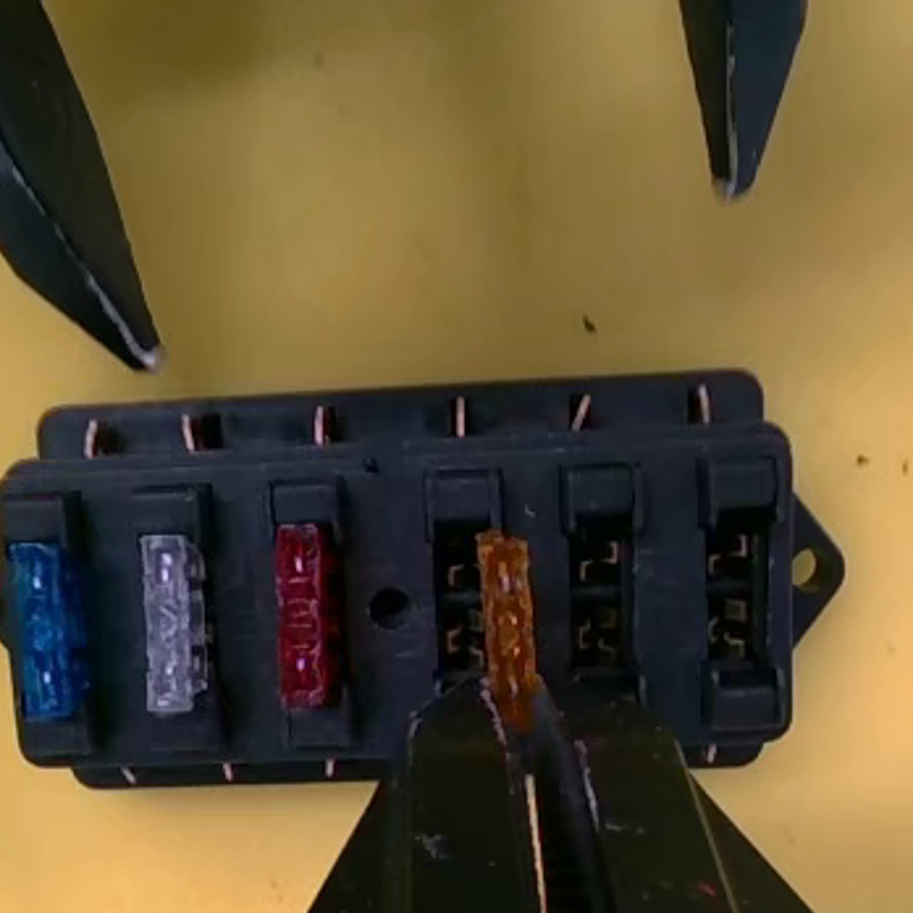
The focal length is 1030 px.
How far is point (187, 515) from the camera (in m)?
0.11
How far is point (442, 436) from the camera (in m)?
0.12
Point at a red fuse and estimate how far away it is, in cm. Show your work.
Position in the image: (308, 615)
Opposite edges: (306, 525), (311, 706)
Apparent size = √((311 − 306)² + (706 − 525)²) = 181 px
True size ≈ 2.0 cm
Distance = focal length × true size ÷ apparent size = 1030 × 2.0 ÷ 181 = 11.4 cm
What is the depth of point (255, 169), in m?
0.14
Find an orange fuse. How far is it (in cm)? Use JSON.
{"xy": [507, 599], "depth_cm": 10.7}
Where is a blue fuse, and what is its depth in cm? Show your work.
Position in the image: (45, 581)
Opposite edges: (43, 544), (56, 719)
Apparent size = √((56 − 43)² + (719 − 544)²) = 175 px
True size ≈ 2.0 cm
Distance = focal length × true size ÷ apparent size = 1030 × 2.0 ÷ 175 = 11.8 cm
